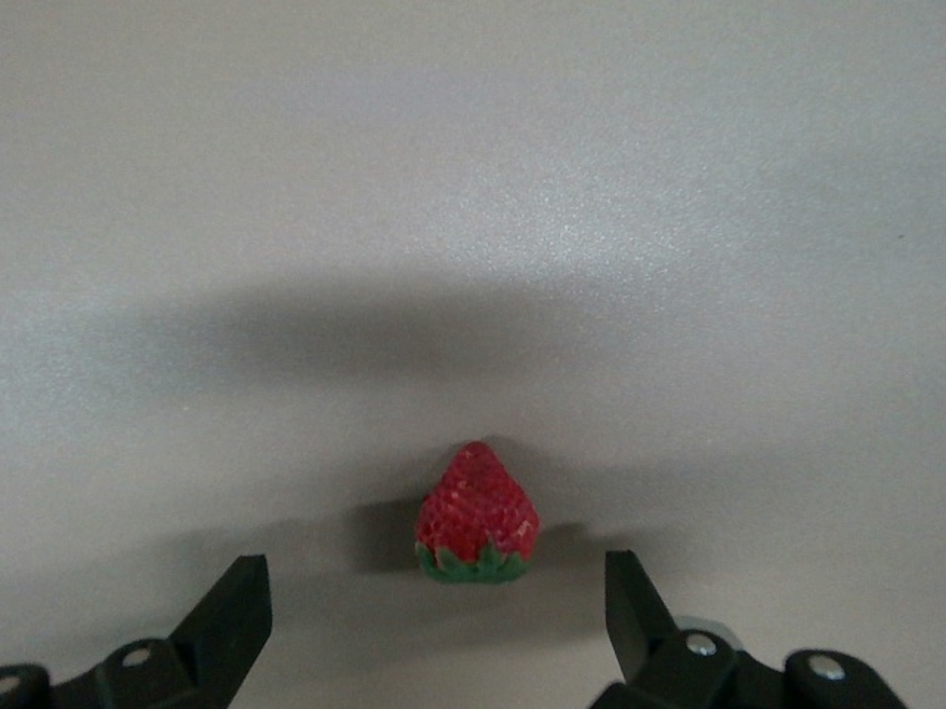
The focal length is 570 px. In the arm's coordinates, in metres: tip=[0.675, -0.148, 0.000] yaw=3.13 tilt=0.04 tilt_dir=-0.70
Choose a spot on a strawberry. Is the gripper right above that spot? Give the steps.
Strawberry: pixel (478, 523)
Spot straight below the gripper: (439, 564)
Error right in the picture ≈ 0.012 m
Error up in the picture ≈ 0.020 m
Picture right, in the arm's axes = (cos(yaw), sin(yaw)) = (cos(3.13), sin(3.13)) = (-1.000, 0.012)
Picture up, in the arm's axes = (-sin(yaw), cos(yaw)) = (-0.012, -1.000)
Move = error right · picture right + error up · picture up = 0.012 · (-1.000, 0.012) + 0.020 · (-0.012, -1.000) = (-0.012, -0.020) m
New position = tip + move = (0.675, -0.148) + (-0.012, -0.020) = (0.663, -0.168) m
Distance to move = √((-0.012)² + (-0.020)²) = 0.023 m
Lined up (within 0.02 m)? 0.023 ≥ 0.02, so no
